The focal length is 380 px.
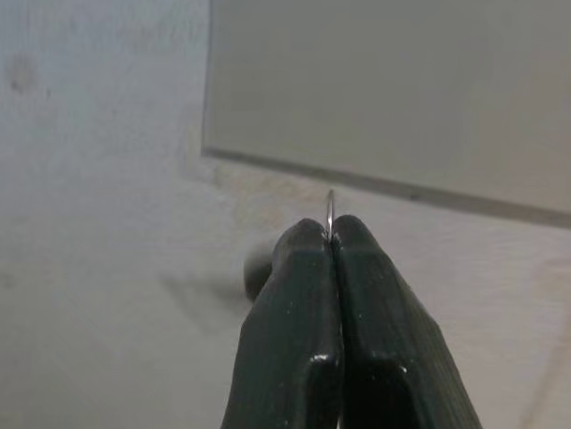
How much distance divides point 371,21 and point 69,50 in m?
0.18

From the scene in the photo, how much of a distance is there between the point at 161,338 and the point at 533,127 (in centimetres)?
29.4

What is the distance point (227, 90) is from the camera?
0.21 meters

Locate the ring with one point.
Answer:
(330,212)

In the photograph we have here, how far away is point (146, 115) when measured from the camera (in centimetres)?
23.6

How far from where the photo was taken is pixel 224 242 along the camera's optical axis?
0.26 m

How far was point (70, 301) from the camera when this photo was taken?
32.4 centimetres

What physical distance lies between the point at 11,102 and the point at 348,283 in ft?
0.94

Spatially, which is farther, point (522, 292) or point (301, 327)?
point (522, 292)

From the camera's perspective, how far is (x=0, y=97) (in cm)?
25.8

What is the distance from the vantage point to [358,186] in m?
0.22

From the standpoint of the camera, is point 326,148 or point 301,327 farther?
point 326,148

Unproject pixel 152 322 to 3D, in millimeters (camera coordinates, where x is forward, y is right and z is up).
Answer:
(307, -107, -87)

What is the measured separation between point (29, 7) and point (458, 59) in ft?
0.81

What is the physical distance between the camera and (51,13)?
0.23m

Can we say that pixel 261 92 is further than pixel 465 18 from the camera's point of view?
Yes

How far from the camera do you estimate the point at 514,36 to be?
0.17 meters

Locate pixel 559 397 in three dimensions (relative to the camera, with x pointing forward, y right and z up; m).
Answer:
(0.237, 0.173, -0.115)
